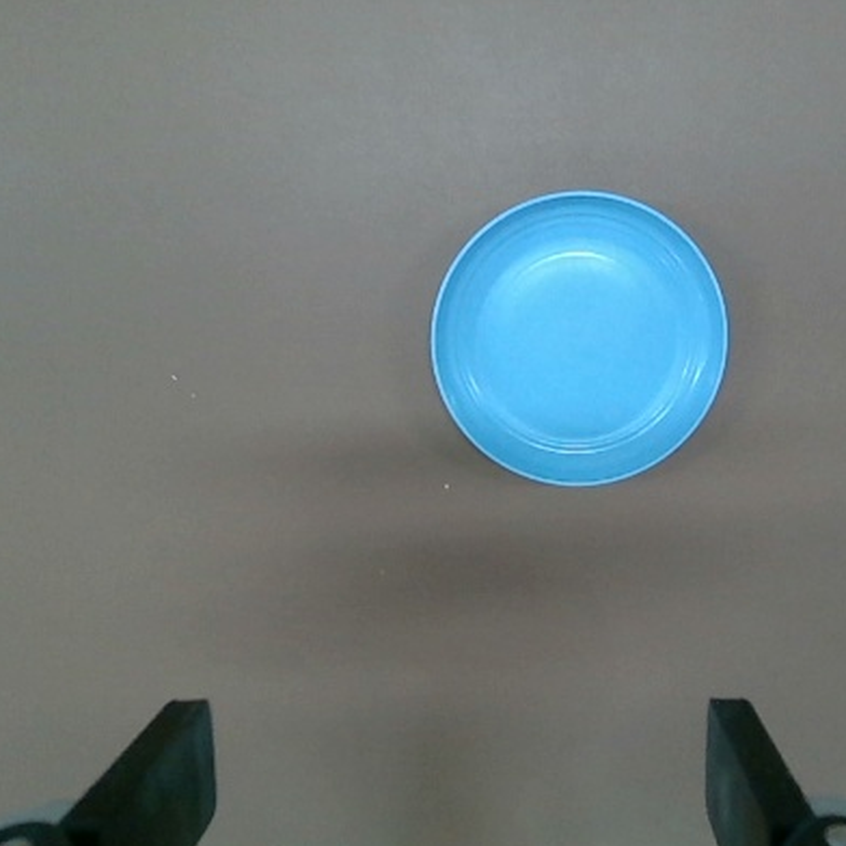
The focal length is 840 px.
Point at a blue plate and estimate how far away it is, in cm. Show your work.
Position in the image: (579, 316)
Edge pixels: (432, 338), (726, 338)
Size in the image = 726 - 432 = 294 px
Actual size ≈ 19.6 cm
Depth = focal length · actual size / size in the image = 840 · 19.6 / 294 = 56.0 cm
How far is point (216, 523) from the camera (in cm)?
60.5
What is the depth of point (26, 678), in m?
0.627
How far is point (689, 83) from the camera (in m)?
0.551
